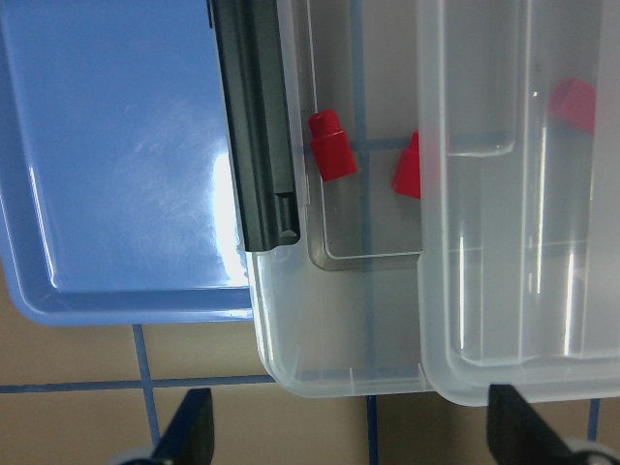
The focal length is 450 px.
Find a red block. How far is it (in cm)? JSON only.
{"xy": [330, 145], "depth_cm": 37.5}
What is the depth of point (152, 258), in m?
0.44
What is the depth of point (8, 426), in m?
0.50
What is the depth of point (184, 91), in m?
0.40
